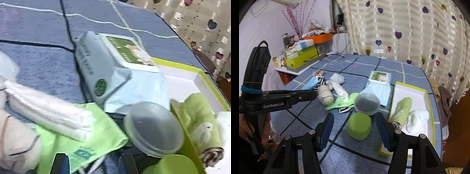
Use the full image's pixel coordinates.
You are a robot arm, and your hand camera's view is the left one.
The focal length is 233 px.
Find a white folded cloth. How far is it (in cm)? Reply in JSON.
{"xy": [55, 108], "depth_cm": 22.5}
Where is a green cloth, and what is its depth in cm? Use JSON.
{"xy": [89, 137], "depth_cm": 23.6}
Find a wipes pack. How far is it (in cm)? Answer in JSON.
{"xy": [119, 71], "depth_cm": 28.7}
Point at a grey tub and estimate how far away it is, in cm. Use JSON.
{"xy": [153, 127], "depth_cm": 24.3}
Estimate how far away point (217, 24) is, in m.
0.91
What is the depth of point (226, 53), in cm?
96.8
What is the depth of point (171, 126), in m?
0.25
